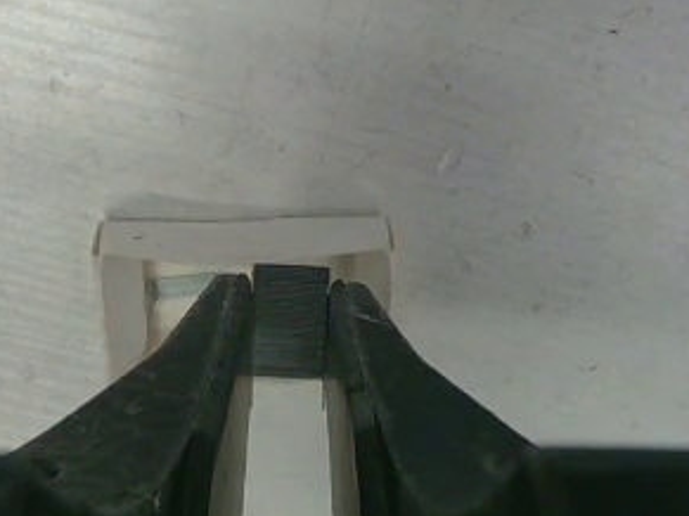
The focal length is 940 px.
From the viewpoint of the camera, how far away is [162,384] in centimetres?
9.8

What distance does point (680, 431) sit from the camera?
204 mm

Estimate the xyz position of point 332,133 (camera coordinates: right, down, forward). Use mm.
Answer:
(-2, -22, 166)

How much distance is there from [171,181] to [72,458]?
0.317ft

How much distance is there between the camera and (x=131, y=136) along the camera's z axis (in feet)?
0.537

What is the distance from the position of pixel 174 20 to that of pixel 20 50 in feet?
0.089

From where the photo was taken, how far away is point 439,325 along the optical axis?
0.188m

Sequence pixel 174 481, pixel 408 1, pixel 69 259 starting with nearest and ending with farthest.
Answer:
pixel 174 481 < pixel 408 1 < pixel 69 259

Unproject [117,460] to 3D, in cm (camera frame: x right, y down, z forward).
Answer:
(-1.9, 1.7, 7.7)

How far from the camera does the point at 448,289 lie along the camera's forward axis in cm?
18.4

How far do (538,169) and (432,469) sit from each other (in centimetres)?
10.6

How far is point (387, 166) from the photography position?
0.170 metres

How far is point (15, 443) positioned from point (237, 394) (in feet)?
0.345

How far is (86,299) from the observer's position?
180mm

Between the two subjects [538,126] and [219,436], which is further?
[538,126]

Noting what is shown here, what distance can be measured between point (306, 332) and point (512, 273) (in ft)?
0.165

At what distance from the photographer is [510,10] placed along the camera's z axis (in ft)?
0.515

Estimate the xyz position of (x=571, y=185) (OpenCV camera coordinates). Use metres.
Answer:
(0.042, -0.014, 0.174)

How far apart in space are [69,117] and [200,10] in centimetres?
3.0

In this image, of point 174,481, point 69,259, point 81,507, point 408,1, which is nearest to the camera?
point 81,507

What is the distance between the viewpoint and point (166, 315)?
18.2 cm

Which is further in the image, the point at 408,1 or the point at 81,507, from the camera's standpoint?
the point at 408,1

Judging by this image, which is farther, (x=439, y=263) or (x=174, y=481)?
(x=439, y=263)
